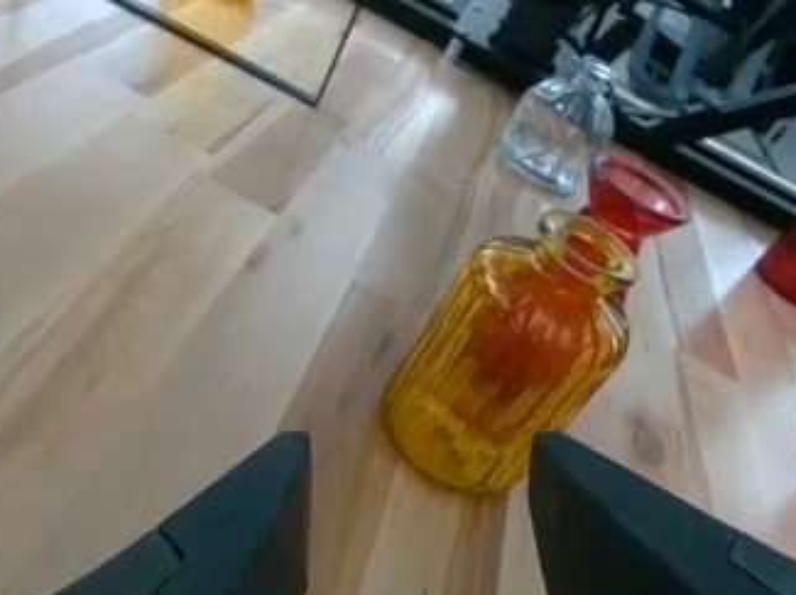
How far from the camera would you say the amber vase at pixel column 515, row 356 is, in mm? The camera is 250 mm from the amber vase at pixel column 515, row 356.
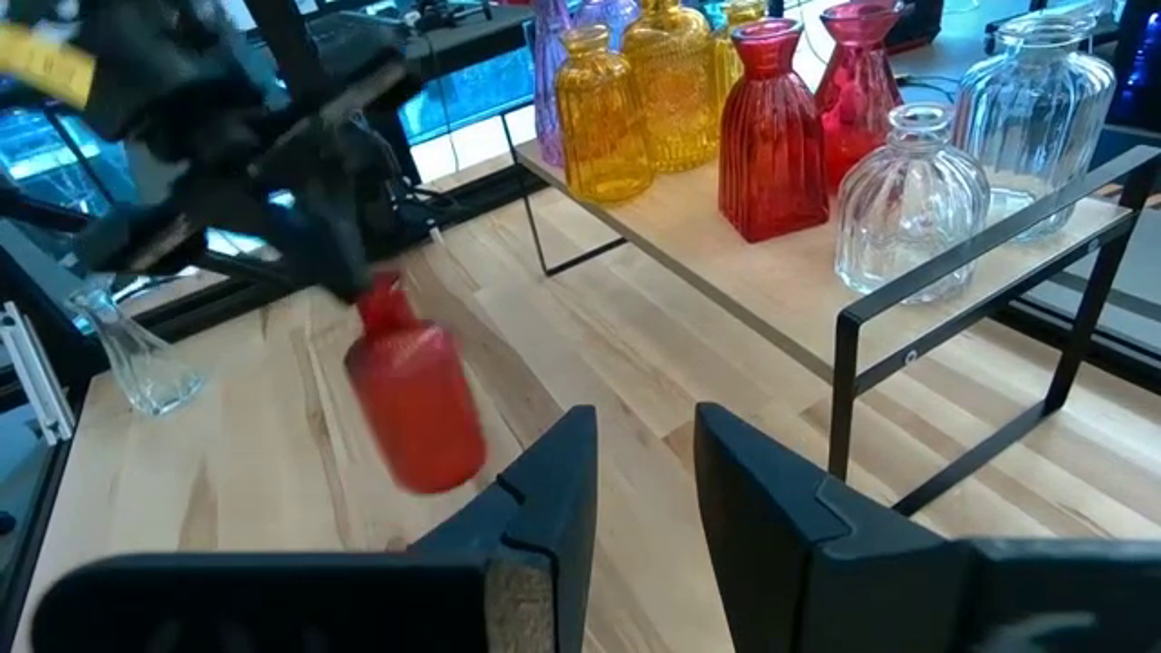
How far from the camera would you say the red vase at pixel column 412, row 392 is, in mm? The camera is 308 mm from the red vase at pixel column 412, row 392.
